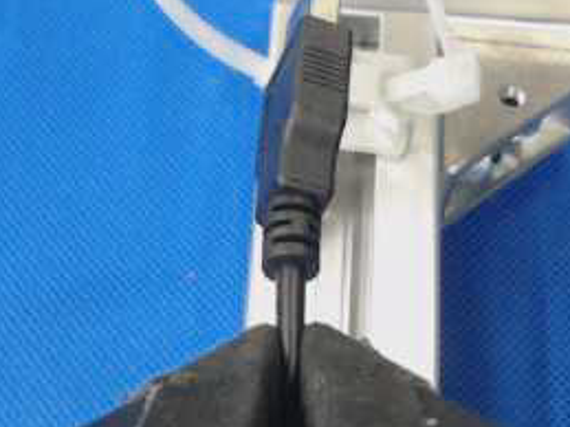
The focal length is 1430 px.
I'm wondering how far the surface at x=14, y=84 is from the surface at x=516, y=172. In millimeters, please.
Approx. 94mm.
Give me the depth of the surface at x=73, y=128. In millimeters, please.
Approx. 262mm.
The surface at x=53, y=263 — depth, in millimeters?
Approx. 245mm.
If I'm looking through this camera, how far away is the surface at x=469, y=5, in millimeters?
Approx. 239mm.
